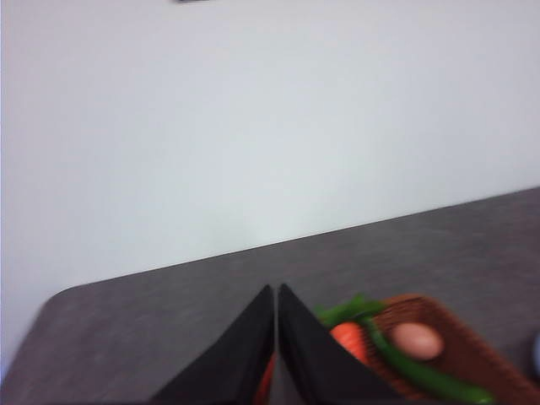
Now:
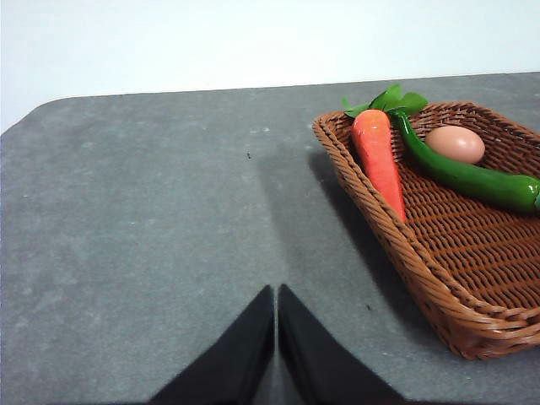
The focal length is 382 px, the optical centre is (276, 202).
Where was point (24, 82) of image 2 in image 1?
[27, 282]
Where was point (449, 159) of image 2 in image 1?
[412, 362]
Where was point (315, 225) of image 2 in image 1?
out of view
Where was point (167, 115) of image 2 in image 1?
[163, 303]
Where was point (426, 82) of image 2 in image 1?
[384, 226]
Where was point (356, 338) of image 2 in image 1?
out of view
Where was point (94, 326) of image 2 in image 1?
out of view
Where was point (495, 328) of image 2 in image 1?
out of view
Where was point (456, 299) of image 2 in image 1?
out of view
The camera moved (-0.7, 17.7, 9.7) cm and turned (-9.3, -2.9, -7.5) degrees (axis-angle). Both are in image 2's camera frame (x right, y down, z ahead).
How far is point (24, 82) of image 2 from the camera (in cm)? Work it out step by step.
Match in image 1: (27, 282)
Lens distortion: small
With the camera's turn undone = (27, 282) rotated by (9.3, 2.9, 7.5) degrees = (53, 187)
Shift in y = 187 - 82 = 105 px
Pixels from centre = 187 - 202 = -15 px
Depth = (focal length * move down - pixels from centre * move ahead) / shift = (382 * 17.7 - (-15) * 9.7) / 105 = (6761.4 - (-145.5)) / 105 = 6906.9 / 105 = 65.8 cm
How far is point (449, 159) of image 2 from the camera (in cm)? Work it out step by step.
Match in image 1: (412, 362)
Lens distortion: small
With the camera's turn undone = (412, 362) rotated by (9.3, 2.9, 7.5) degrees = (408, 312)
Shift in y = 312 - 159 = 153 px
Pixels from centre = 312 - 202 = 110 px
Depth = (focal length * move down - pixels from centre * move ahead) / shift = (382 * 17.7 - 110 * 9.7) / 153 = (6761.4 - 1067) / 153 = 5694.4 / 153 = 37.2 cm
